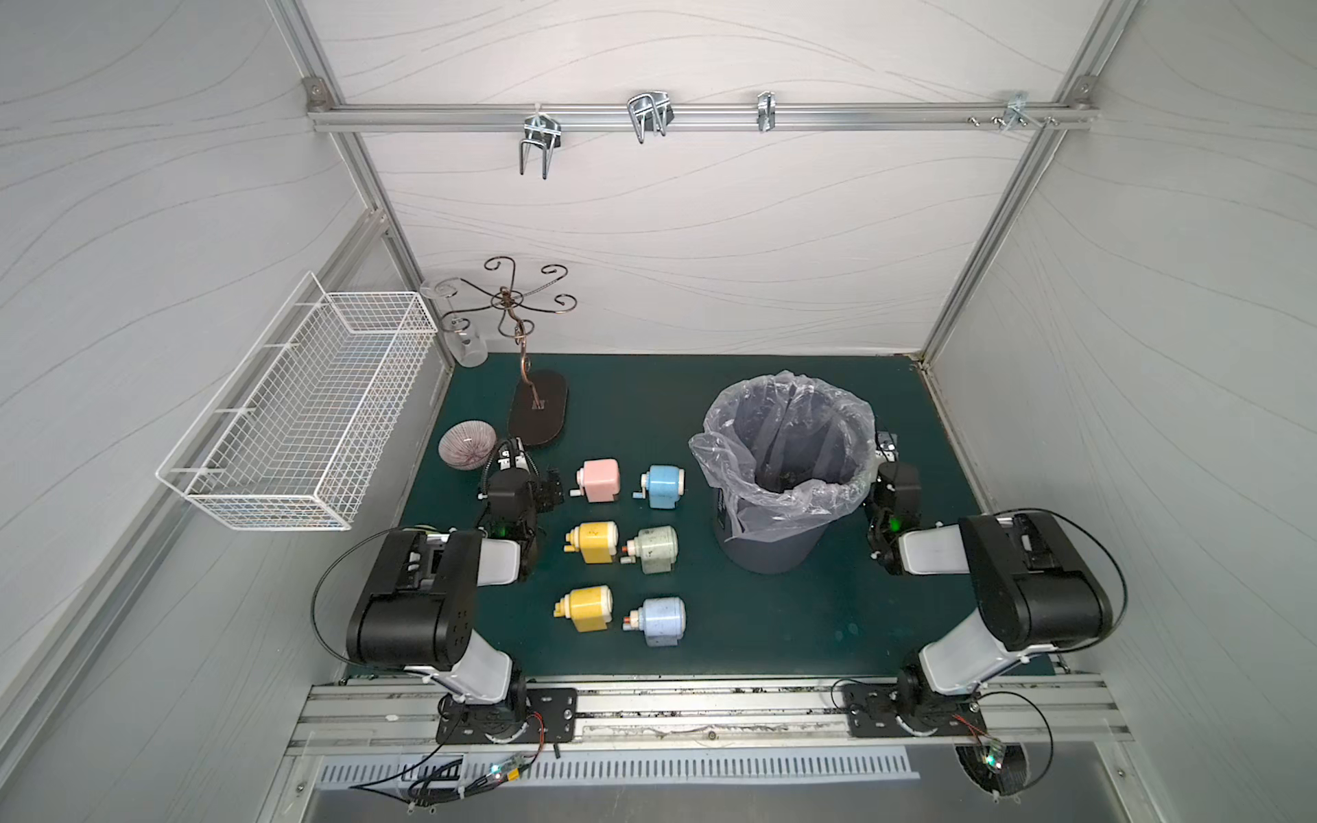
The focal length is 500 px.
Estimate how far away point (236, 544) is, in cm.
64.4
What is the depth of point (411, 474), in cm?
102.2
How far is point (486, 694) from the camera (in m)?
0.606
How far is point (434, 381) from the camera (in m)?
1.218
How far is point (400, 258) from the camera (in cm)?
101.1
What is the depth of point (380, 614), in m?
0.458
